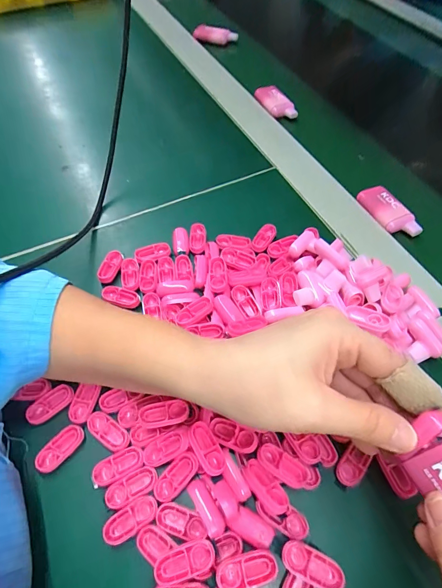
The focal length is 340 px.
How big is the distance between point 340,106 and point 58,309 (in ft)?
3.407

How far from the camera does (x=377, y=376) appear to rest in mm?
177

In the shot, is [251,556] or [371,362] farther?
[251,556]

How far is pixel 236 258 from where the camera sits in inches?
12.28

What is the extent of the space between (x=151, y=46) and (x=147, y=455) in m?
0.513

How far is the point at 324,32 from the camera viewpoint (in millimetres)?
865

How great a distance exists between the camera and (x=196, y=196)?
0.386m

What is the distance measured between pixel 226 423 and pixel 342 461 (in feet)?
0.268

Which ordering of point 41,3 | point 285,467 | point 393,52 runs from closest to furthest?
point 285,467 < point 41,3 < point 393,52

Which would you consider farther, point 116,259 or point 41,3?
point 41,3

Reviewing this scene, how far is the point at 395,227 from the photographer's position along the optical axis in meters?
0.352

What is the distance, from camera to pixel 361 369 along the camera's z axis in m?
0.178

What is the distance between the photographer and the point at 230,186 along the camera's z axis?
0.396 m

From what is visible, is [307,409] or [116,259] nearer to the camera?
[307,409]

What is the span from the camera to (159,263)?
0.324m

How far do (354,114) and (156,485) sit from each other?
42.88 inches

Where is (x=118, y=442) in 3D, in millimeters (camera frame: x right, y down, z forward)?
(-71, 104, 240)

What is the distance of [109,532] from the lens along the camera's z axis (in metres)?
0.211

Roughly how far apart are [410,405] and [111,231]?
12.13 inches

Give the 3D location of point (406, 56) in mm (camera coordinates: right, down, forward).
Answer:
(464, -595, 859)

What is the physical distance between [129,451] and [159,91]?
446mm

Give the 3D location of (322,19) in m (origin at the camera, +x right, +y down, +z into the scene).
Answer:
(0.250, -0.681, 0.852)

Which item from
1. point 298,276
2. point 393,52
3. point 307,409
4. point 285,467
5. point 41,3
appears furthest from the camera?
point 393,52
